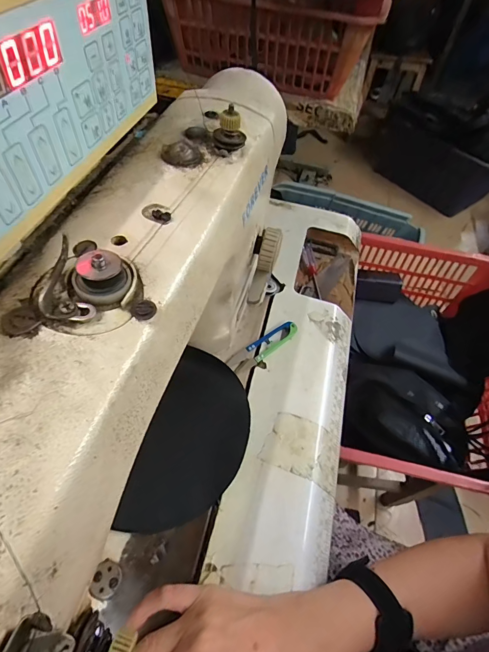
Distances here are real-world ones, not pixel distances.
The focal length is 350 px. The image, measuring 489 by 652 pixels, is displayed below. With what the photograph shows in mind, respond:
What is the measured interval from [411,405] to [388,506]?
534 mm

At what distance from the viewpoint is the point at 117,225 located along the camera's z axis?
196mm

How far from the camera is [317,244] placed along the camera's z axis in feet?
1.879

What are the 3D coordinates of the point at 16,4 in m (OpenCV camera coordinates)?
(-0.091, -0.128, 0.139)

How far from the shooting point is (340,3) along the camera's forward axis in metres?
0.630

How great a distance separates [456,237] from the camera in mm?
1597

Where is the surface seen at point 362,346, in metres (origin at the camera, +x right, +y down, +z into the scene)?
(0.241, 0.041, 0.709)

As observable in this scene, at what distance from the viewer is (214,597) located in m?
0.260

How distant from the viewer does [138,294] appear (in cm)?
17.6

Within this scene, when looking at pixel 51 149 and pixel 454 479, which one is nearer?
pixel 51 149

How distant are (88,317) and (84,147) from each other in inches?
4.33

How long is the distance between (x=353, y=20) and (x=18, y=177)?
0.740 meters

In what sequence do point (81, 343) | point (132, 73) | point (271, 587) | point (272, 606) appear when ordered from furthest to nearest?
point (271, 587) → point (272, 606) → point (132, 73) → point (81, 343)

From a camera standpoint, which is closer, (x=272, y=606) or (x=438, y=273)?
(x=272, y=606)

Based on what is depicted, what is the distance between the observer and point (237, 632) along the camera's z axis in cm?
23.8

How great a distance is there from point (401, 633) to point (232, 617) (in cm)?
13.5

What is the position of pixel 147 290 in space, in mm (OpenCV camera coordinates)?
(-49, -18, 178)

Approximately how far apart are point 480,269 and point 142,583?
0.790m

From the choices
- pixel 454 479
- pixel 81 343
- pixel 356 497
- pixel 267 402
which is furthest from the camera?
pixel 356 497

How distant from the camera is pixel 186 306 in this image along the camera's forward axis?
199mm

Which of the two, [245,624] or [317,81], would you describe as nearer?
[245,624]

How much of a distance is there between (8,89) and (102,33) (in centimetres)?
7.7

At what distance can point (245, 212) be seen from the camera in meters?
0.278
